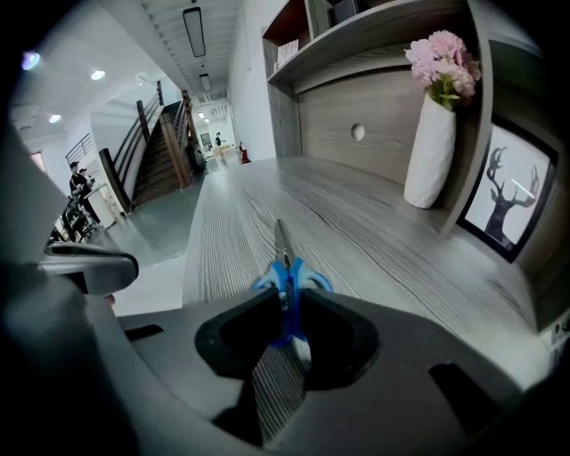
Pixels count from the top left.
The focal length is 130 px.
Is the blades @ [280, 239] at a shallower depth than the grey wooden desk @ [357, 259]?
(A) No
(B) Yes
A
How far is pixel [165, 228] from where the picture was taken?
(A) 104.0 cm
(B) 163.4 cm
A
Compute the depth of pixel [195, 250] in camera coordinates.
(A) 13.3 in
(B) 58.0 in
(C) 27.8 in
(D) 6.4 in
D
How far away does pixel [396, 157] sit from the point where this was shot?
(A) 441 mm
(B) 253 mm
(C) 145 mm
B
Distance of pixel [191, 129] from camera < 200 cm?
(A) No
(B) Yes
A
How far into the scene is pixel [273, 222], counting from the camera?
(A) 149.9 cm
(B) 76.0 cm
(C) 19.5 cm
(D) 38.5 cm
C
